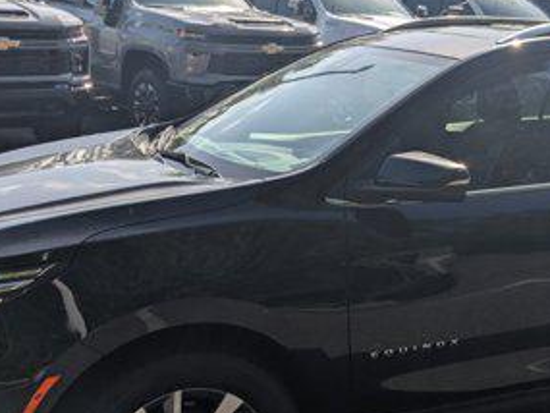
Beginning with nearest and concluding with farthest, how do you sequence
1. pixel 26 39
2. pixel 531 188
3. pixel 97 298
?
pixel 97 298, pixel 531 188, pixel 26 39

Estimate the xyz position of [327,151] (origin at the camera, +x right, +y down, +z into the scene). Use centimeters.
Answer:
(17, -18, 330)

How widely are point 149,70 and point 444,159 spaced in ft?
27.8

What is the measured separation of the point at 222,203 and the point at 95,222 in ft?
1.25

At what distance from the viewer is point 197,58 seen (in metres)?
10.8

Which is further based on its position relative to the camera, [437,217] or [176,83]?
[176,83]

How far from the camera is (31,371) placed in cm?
286

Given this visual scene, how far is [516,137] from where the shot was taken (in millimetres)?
3473

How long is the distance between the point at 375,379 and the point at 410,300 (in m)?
0.28

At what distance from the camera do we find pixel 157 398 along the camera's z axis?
298 cm

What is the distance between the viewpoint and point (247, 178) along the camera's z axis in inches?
131

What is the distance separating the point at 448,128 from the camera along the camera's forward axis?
3401 millimetres

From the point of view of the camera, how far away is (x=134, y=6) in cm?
1162

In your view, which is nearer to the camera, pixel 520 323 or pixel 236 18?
pixel 520 323

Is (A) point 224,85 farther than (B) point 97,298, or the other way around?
(A) point 224,85

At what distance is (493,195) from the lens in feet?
11.0

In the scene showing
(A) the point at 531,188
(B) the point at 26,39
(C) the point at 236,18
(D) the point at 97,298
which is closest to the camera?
(D) the point at 97,298

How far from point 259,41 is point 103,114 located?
3.02 meters

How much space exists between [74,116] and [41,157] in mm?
5914

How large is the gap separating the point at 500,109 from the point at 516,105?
7cm

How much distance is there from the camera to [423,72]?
140 inches

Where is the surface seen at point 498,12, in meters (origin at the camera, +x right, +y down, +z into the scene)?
(3.58, -3.11, 15.79)

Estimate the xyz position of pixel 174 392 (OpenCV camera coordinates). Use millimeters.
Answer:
(-294, 552, 2998)
